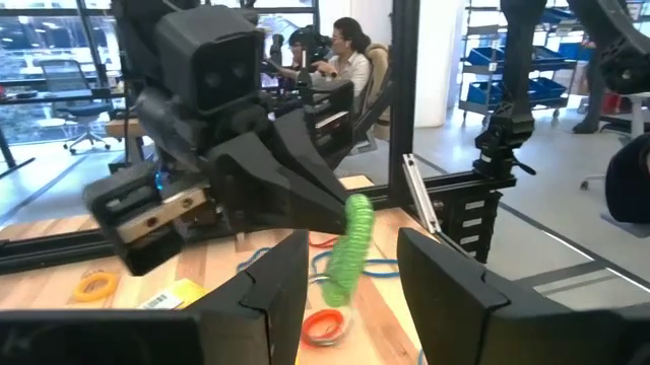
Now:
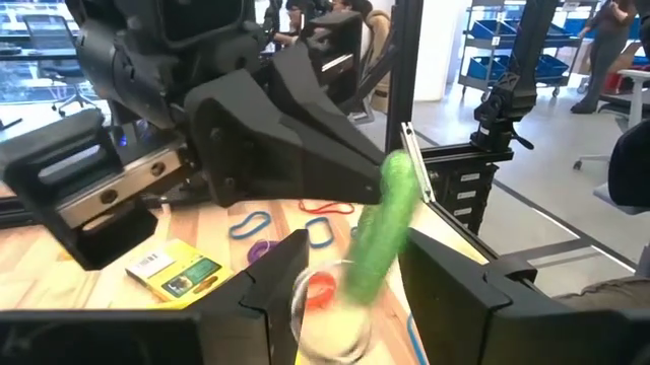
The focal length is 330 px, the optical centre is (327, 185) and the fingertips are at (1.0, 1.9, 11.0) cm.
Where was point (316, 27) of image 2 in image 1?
[314, 93]
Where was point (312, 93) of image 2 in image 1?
[304, 148]
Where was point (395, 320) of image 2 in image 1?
[405, 357]
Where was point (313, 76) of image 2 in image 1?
[306, 135]
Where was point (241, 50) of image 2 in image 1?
[251, 117]
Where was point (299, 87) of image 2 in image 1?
[294, 144]
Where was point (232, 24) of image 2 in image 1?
[246, 95]
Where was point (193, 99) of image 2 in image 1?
[214, 154]
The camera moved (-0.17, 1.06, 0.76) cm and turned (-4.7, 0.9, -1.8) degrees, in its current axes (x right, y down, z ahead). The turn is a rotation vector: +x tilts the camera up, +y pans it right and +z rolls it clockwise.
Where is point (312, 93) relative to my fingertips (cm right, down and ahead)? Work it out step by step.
Match in image 1: (304, 148)
Lens distortion: small
Without the rotation = (304, 148) rotated by (4.7, -0.9, 1.8) degrees = (300, 119)
Disparity in y = 119 - 93 = 26 px
Pixels from centre = 119 - 185 = -66 px
Depth = (focal length × move down - pixels from centre × move ahead) / disparity = (330 × 1.06 - (-66) × 0.76) / 26 = (349.8 - (-50.16)) / 26 = 399.96 / 26 = 15.4 cm
Right of the camera = (x - centre x) × depth / focal length = (312 - 327) × 15.4 / 330 = -0.7 cm
Down from the camera = (y - centre y) × depth / focal length = (93 - 185) × 15.4 / 330 = -4.3 cm
From the fingertips = (right, down, depth) - fingertips = (-0.7, -4.3, 15.4) - (1.0, 1.9, 11.0) = (-1.7, -6.2, 4.4) cm
Between the fingers? no
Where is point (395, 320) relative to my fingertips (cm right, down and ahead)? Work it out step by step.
Match in image 1: (405, 357)
Lens distortion: small
Without the rotation = (405, 357) rotated by (4.7, -0.9, 1.8) degrees = (392, 326)
Disparity in y = 326 - 320 = 6 px, too small to triangulate
Estimated depth ≈ 33.8 cm
Right of the camera ≈ 7.1 cm
Down from the camera ≈ 14.0 cm
From the fingertips = (right, down, depth) - fingertips = (7.1, 14.0, 33.8) - (1.0, 1.9, 11.0) = (6.1, 12.1, 22.8) cm
Between the fingers? no
